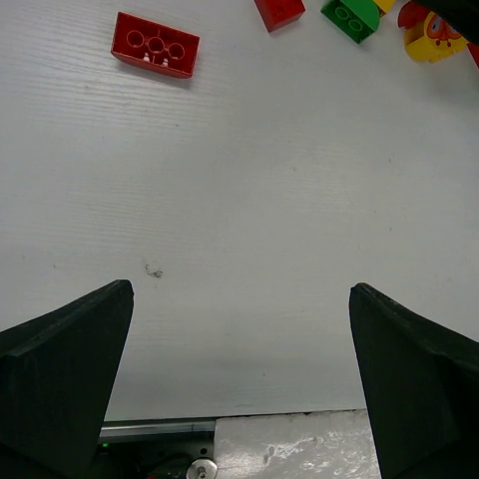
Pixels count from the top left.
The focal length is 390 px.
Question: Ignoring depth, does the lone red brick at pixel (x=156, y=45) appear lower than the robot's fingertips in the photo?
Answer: no

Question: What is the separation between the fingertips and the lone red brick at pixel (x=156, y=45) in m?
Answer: 0.252 m

